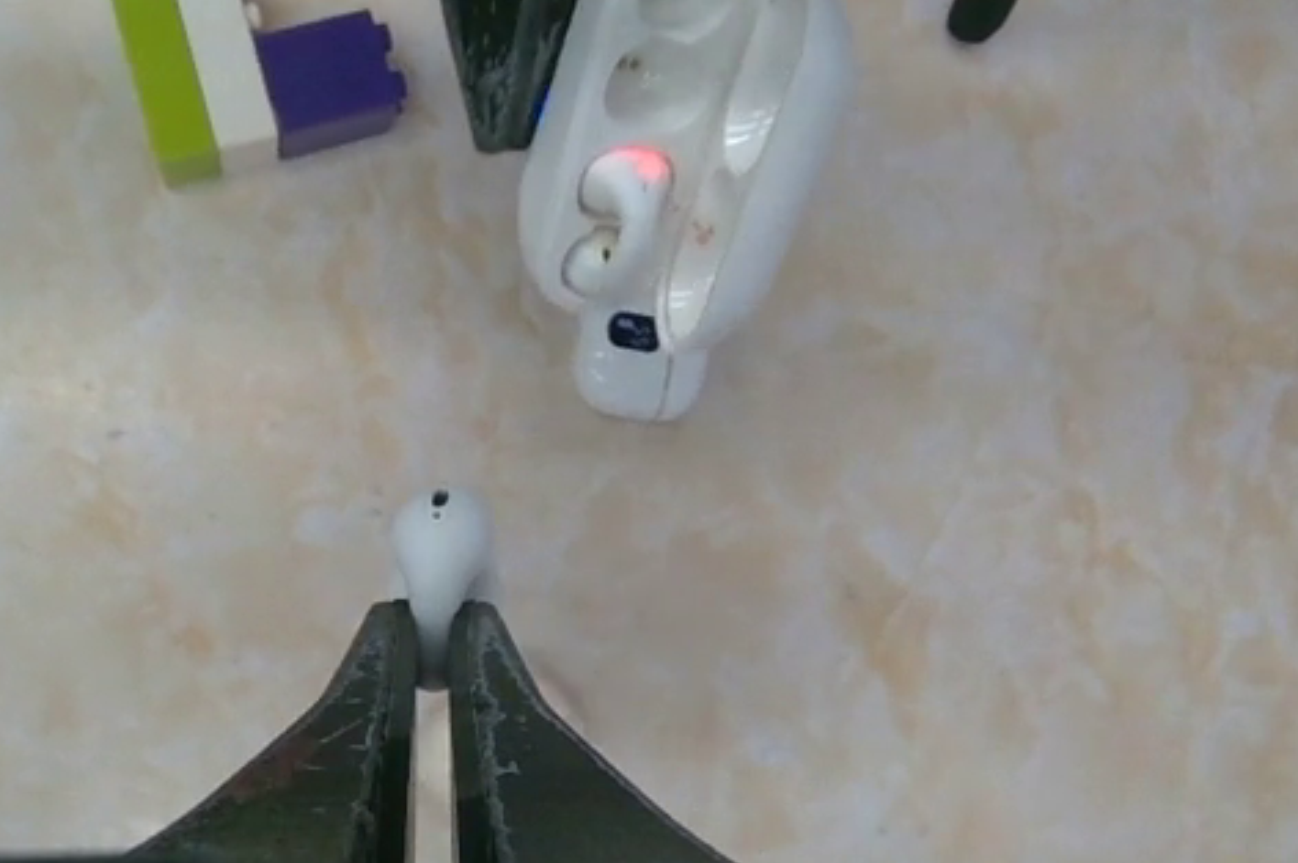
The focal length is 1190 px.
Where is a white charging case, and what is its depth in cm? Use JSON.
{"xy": [702, 72], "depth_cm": 18.1}
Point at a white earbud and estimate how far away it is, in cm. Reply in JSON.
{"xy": [631, 177], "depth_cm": 18.8}
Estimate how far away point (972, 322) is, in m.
0.439
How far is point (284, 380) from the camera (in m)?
0.397
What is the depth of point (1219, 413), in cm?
45.5
